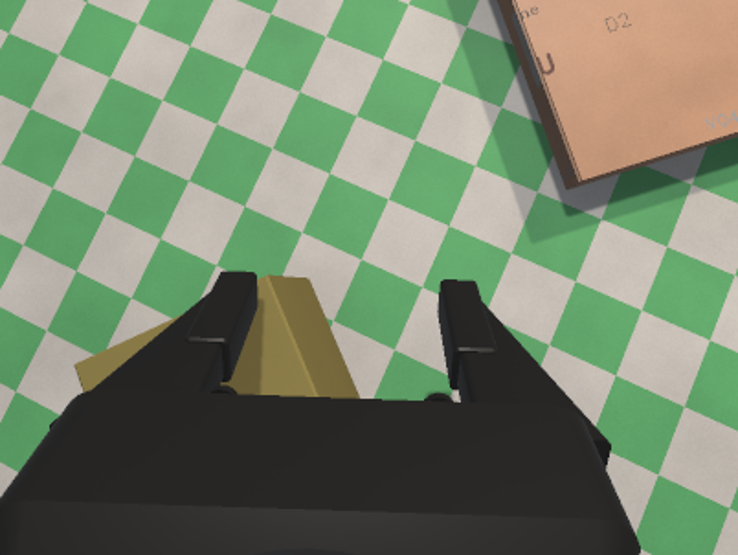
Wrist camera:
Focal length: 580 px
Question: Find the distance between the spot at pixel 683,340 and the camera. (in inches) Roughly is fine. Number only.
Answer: 8

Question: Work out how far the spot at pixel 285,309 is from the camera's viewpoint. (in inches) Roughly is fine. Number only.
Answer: 7

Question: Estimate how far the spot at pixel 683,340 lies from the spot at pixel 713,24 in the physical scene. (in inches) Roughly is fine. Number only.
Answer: 4

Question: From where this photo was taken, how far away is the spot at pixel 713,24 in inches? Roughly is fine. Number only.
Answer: 8

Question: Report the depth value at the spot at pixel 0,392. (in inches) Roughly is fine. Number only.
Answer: 9

